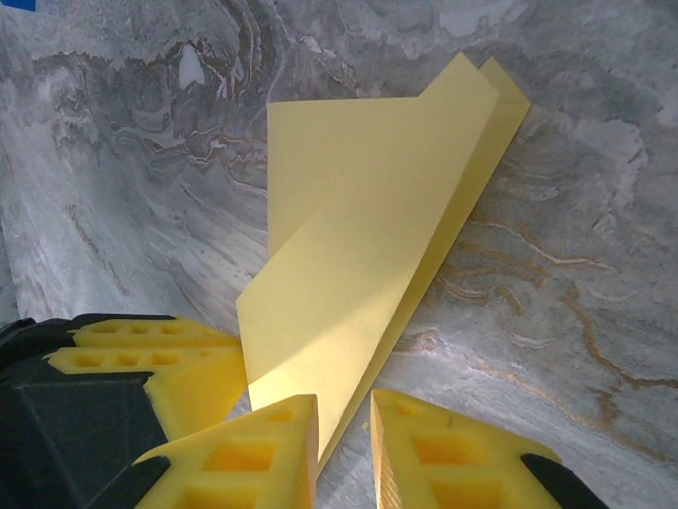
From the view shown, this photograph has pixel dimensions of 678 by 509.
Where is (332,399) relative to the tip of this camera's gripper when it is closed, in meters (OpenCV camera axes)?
(-0.004, 0.014, 0.049)

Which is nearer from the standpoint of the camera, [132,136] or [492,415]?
[492,415]

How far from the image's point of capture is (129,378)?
0.413 ft

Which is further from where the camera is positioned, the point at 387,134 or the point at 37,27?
the point at 37,27

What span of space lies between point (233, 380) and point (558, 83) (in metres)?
0.135

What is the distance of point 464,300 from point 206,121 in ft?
0.439

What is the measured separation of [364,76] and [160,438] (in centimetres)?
12.6

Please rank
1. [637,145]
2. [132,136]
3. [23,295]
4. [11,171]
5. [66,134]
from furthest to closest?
[23,295] > [11,171] > [66,134] > [132,136] > [637,145]

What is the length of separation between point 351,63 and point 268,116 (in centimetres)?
4.1

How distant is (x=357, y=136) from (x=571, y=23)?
59 mm

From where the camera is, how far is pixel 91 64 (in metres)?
0.253

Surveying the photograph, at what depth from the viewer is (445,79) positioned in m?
0.099

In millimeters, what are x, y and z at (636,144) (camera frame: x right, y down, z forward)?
(58, -21, 80)

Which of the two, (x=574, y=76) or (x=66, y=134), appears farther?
(x=66, y=134)

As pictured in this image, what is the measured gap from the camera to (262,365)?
0.512ft

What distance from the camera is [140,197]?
9.38 inches

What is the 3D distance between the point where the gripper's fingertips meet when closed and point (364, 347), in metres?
0.035

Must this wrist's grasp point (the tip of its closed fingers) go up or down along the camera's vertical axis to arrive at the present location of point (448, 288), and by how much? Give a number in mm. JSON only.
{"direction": "up", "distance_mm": 26}

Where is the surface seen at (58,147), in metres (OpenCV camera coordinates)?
(-0.225, -0.085, 0.327)

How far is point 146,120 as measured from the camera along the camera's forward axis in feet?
0.712

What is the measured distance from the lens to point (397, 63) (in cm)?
11.2

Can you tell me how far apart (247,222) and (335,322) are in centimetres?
6.3

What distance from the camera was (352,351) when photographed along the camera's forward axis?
131 millimetres

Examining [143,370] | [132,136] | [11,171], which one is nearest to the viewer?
[143,370]

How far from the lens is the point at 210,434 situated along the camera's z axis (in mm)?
72

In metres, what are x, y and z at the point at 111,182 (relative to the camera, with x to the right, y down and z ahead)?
(-0.147, -0.046, 0.264)

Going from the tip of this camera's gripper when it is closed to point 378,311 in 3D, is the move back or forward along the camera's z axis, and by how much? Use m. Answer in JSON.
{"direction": "forward", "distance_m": 0.027}
